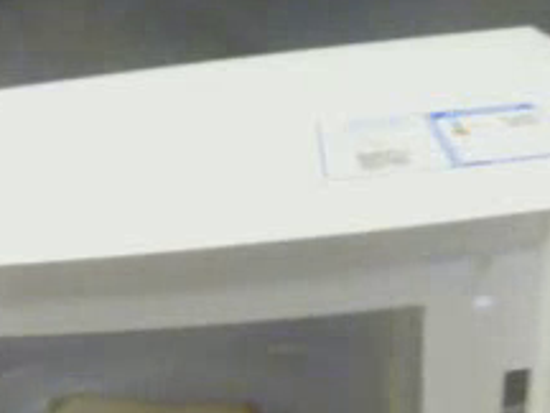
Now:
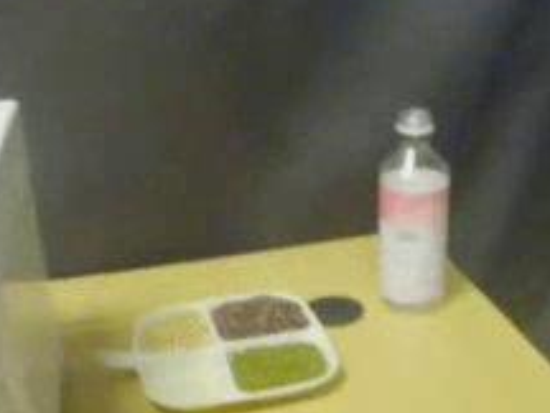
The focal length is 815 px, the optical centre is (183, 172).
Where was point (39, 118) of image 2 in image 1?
hidden
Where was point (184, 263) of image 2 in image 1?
out of view
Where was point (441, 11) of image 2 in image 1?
out of view
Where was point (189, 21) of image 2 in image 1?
out of view
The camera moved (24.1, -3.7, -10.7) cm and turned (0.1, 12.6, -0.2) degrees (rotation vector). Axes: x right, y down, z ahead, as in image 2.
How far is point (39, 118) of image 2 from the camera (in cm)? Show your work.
In image 1: hidden, so can't triangulate
Depth ≈ 77.2 cm
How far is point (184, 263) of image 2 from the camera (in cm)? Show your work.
In image 1: out of view, so can't triangulate
Depth ≈ 83.7 cm
